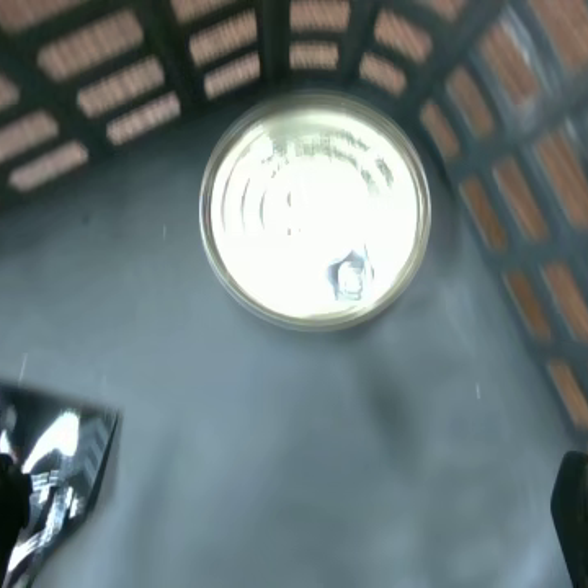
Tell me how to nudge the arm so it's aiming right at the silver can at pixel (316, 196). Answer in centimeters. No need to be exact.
right by 1, then up by 2
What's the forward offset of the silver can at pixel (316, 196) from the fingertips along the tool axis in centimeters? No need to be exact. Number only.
12
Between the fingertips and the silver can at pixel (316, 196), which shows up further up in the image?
the silver can at pixel (316, 196)
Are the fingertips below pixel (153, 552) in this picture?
no
